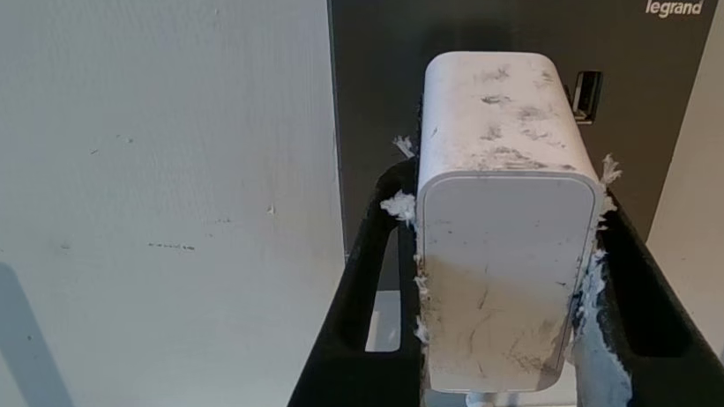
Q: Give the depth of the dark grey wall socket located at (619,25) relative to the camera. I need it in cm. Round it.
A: Maybe 12 centimeters.
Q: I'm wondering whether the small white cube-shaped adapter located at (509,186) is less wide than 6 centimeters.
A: yes
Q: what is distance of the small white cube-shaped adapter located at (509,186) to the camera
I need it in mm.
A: Depth: 89 millimeters.
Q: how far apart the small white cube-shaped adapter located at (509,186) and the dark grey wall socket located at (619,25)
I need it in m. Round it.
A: About 0.05 meters, straight-line.
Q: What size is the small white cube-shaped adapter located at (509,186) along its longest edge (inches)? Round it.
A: Around 3 inches, longest side.
